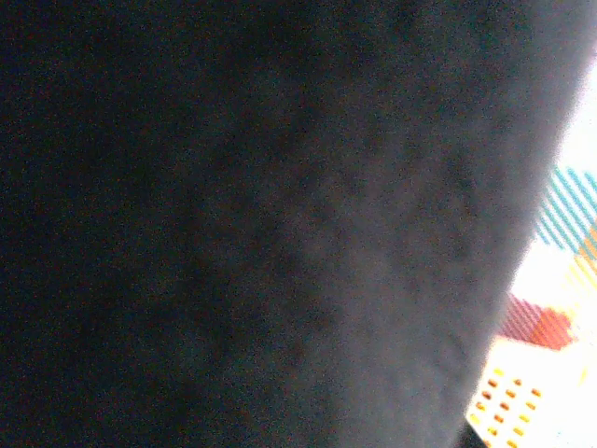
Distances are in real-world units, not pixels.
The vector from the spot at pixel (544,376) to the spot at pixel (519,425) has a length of 4.2 cm.
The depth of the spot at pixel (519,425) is 26.6 cm.
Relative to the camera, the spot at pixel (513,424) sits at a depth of 26.8 cm.
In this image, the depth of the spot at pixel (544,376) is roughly 25.8 cm.
